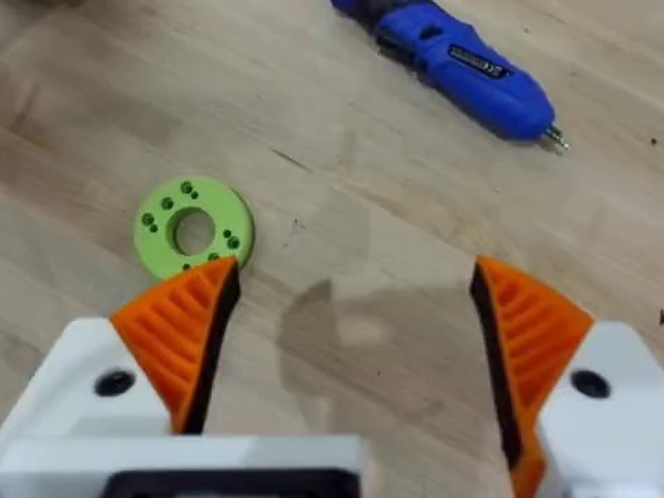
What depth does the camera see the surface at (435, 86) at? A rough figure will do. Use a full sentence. In this image, the depth of the surface at (435, 86) is roughly 448mm.
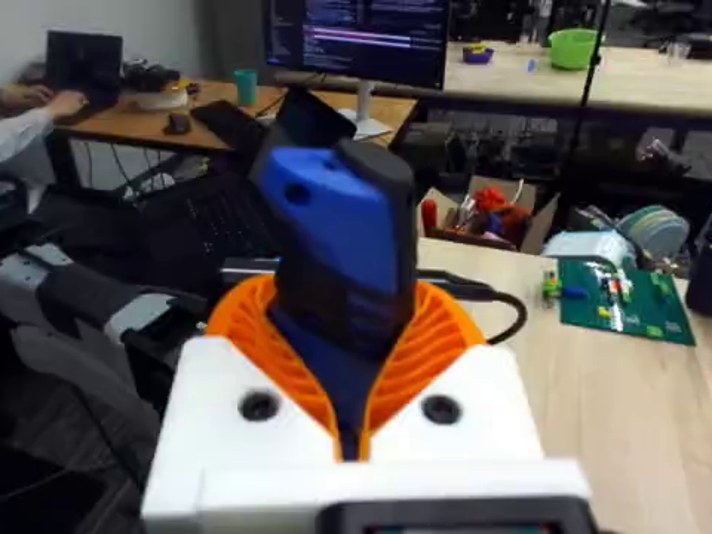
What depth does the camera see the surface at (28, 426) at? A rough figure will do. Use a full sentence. In this image, the depth of the surface at (28, 426) is roughly 1532mm.
